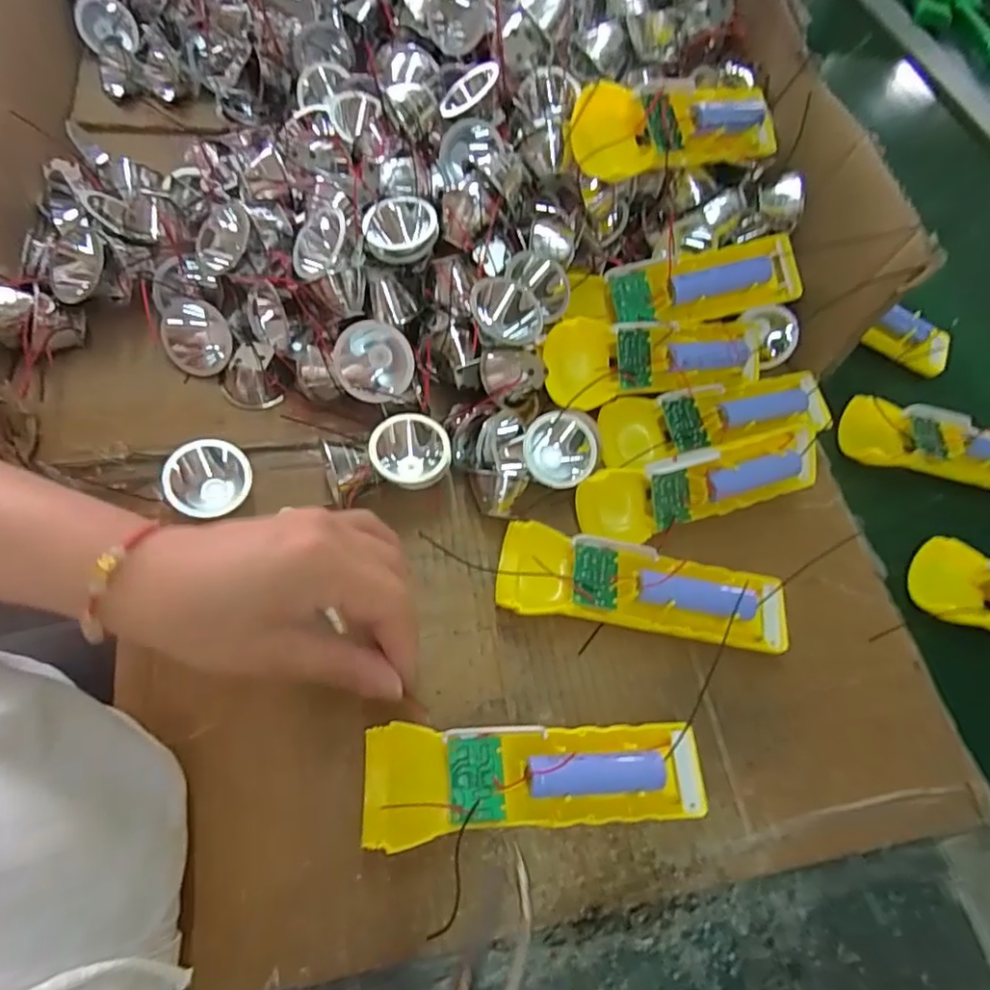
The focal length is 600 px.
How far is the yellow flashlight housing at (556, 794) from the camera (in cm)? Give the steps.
Opposite edges: (363, 788), (706, 788)
Actual size ≈ 16.3 cm
Size in the image = 706 - 363 = 343 px
Distance = focal length × actual size / size in the image = 600 × 16.3 / 343 = 28.5 cm
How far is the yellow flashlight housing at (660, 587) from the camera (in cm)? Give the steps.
Opposite edges: (498, 565), (787, 611)
Actual size ≈ 16.2 cm
Size in the image = √((787 - 498)² + (611 - 565)²) = 293 px
Distance = focal length × actual size / size in the image = 600 × 16.2 / 293 = 33.2 cm
